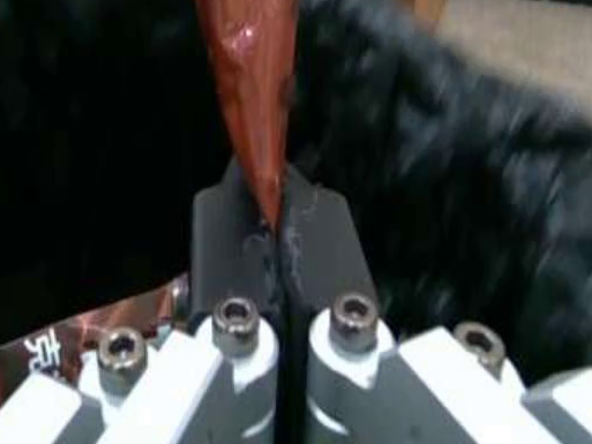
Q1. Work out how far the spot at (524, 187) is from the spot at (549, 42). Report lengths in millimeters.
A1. Approximately 1028 millimeters.

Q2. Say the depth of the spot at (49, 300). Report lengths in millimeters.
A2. That's 211 millimeters.

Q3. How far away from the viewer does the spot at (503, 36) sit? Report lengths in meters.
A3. 1.090 meters or so.

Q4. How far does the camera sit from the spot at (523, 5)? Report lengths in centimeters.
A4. Its depth is about 118.6 centimeters.

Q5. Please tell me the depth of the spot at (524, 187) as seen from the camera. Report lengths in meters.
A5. It's roughly 0.158 meters from the lens.

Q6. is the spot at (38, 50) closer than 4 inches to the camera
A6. no

